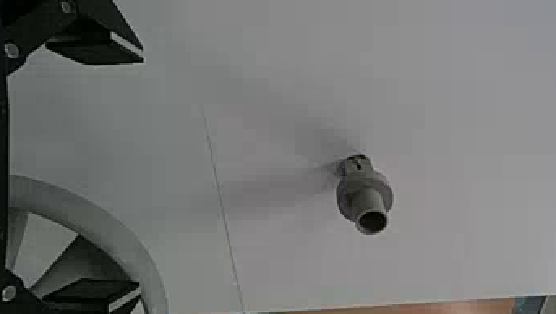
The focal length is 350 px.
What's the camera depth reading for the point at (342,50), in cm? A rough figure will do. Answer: 42
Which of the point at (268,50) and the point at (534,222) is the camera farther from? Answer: point at (534,222)
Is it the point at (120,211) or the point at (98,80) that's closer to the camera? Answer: point at (98,80)
